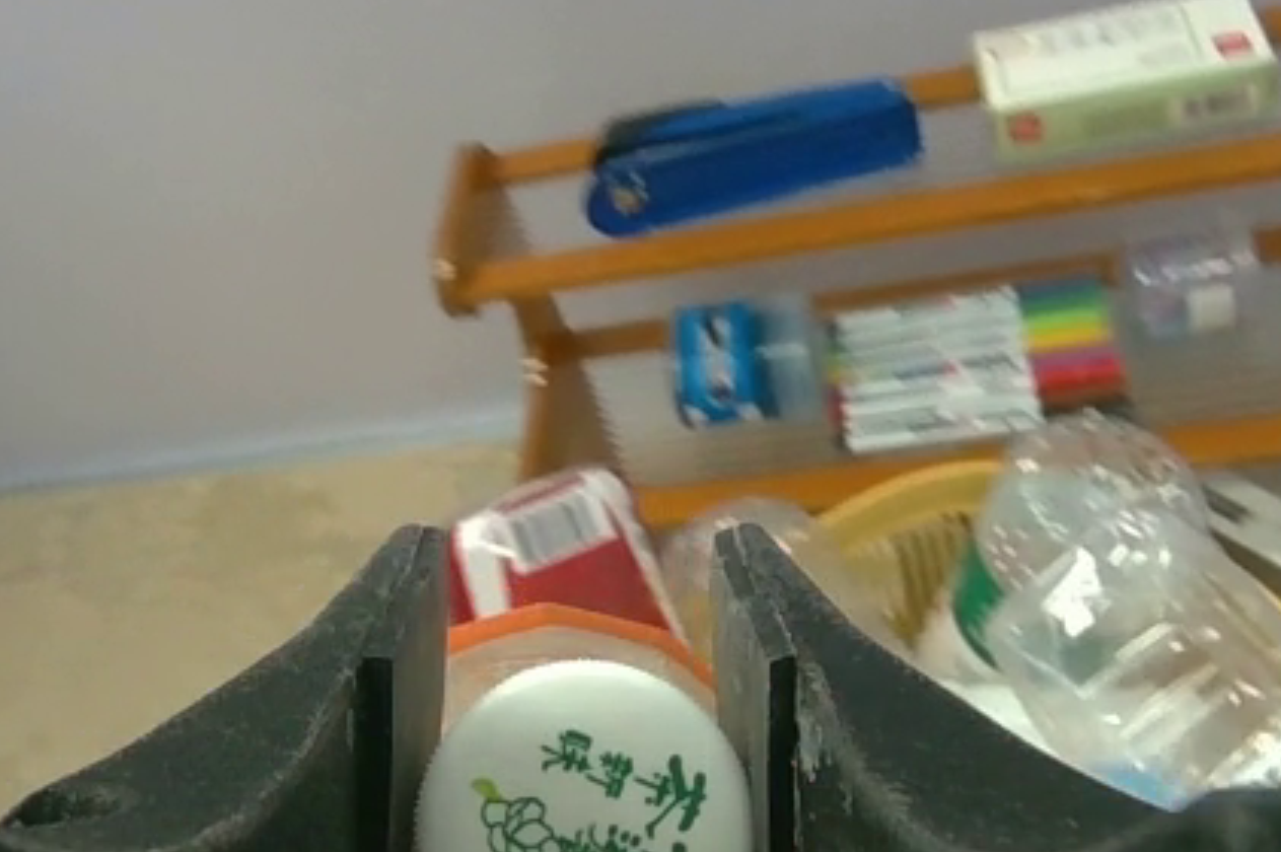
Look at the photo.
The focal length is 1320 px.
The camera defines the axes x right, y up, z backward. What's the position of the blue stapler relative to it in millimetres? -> [47, 115, -595]
